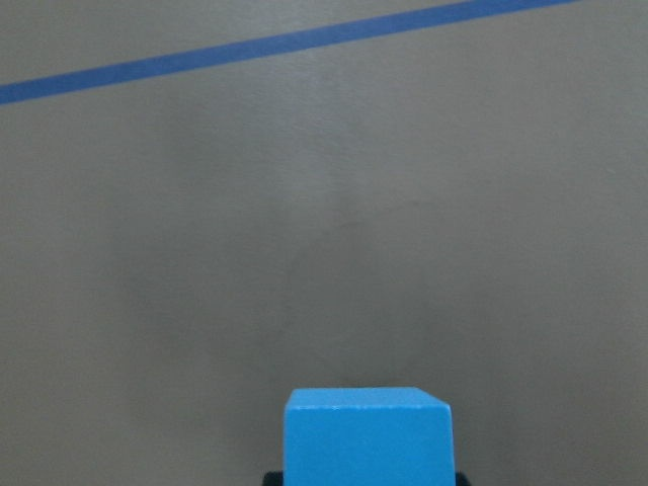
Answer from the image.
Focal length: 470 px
1. Can you tell how far point <86, 113> is from the camera?
Roughly 22.3 centimeters
2. What's the distance to point <126, 438> from the camera position?
Roughly 19.6 centimeters
3. Guess how far point <163, 98> is from the lens.
Roughly 22.4 centimeters
4. Camera-to-point <68, 116> range?
Roughly 22.3 centimeters
